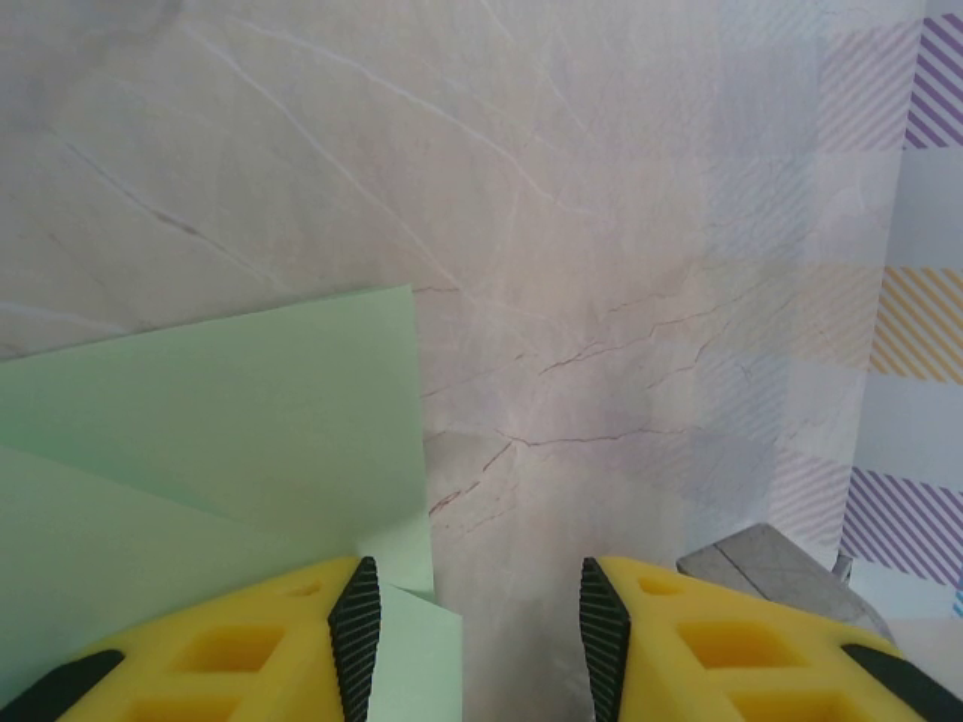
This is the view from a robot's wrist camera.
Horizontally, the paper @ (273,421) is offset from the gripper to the left.
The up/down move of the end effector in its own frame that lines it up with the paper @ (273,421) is 29 mm up.
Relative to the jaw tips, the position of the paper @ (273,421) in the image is higher.
